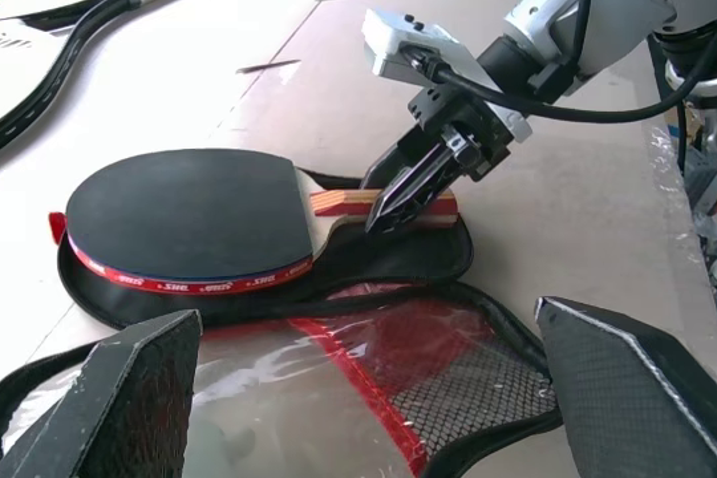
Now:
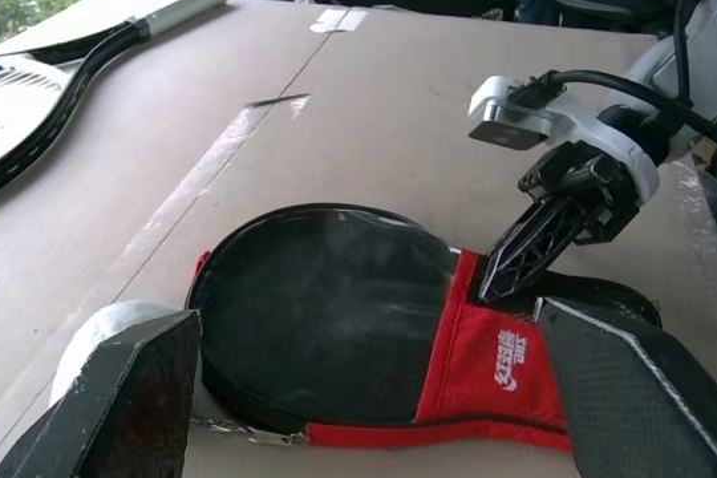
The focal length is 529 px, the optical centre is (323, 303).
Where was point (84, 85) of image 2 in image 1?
[77, 51]
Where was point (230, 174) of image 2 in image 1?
[223, 136]
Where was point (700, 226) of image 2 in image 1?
[669, 185]
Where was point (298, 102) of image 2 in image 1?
[288, 68]
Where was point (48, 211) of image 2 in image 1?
[47, 171]
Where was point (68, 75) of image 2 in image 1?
[60, 40]
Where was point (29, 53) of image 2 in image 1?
[20, 19]
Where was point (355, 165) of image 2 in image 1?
[343, 127]
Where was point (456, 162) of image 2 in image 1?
hidden
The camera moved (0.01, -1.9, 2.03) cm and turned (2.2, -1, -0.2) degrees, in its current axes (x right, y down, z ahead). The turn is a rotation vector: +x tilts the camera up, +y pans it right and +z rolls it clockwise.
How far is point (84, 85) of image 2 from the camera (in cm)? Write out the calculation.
Same point in image 1: (77, 51)
Lens distortion: small
Corrected for the turn = (77, 51) rotated by (-2.2, 1, 0.2) degrees = (93, 77)
Disparity in x = 93 - 84 = 9 px, too small to triangulate
Depth ~ 52.0 cm
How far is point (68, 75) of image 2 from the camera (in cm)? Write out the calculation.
Same point in image 1: (60, 40)
Lens distortion: small
Corrected for the turn = (60, 40) rotated by (-2.2, 1, 0.2) degrees = (77, 66)
Disparity in x = 77 - 68 = 9 px, too small to triangulate
Depth ~ 52.6 cm
